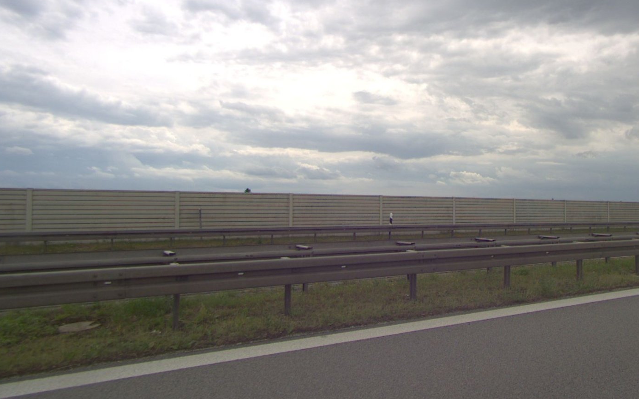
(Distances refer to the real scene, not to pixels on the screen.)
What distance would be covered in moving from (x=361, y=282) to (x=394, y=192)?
1687cm

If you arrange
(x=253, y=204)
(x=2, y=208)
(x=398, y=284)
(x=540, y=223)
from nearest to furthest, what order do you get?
1. (x=398, y=284)
2. (x=2, y=208)
3. (x=253, y=204)
4. (x=540, y=223)

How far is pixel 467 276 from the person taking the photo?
8179 millimetres

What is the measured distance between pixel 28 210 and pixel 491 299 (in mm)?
17050

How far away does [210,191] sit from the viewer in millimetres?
20050

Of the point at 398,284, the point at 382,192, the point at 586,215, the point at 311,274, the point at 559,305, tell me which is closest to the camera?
the point at 311,274

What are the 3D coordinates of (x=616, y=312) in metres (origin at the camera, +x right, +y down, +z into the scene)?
(3.87, 1.42, 5.61)

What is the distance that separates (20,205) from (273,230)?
9065mm

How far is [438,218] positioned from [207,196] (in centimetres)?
1273

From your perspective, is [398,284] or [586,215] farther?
[586,215]

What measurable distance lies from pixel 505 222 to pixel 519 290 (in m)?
19.7

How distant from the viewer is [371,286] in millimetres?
7256

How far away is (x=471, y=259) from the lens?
678 cm

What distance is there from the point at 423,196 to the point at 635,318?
19530 millimetres

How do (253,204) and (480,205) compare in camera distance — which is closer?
(253,204)

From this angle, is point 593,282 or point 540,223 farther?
point 540,223

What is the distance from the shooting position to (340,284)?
732 cm

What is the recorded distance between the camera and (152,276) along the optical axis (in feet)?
16.1

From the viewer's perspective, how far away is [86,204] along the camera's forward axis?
716 inches

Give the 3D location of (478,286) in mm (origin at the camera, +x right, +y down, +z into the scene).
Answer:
(2571, 1357, 7157)

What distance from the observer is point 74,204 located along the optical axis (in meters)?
18.0

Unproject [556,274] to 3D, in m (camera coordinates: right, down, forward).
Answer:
(4.60, 1.40, 8.47)

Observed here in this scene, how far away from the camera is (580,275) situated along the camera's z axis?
26.9 ft
